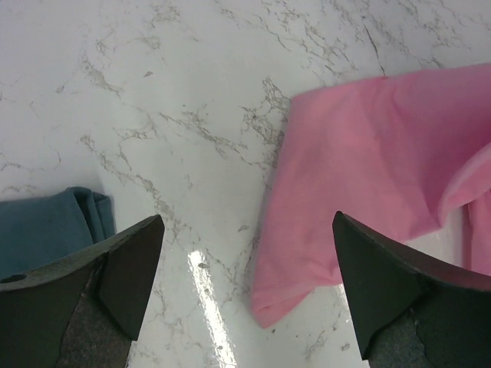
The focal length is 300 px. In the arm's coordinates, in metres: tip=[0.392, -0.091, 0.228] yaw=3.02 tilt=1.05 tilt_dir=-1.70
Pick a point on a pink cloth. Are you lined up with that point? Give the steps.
Pink cloth: at (391, 152)
Spot straight below the gripper: (245, 231)
Offset right in the image ≈ 0.175 m
Offset up in the image ≈ 0.092 m
Image right, in the arm's axes = (cos(yaw), sin(yaw)) = (cos(3.02), sin(3.02)) = (-0.993, 0.121)
Image up, in the arm's axes = (-sin(yaw), cos(yaw)) = (-0.121, -0.993)
Move = offset right × image right + offset up × image up = 0.175 × (-0.993, 0.121) + 0.092 × (-0.121, -0.993) = (-0.185, -0.070) m
Goal = tip + move = (0.392, -0.091) + (-0.185, -0.070) = (0.207, -0.161) m
Length of the move = √((-0.185)² + (-0.070)²) = 0.198 m
Lined up (within 0.02 m)? 0.198 ≥ 0.02, so no
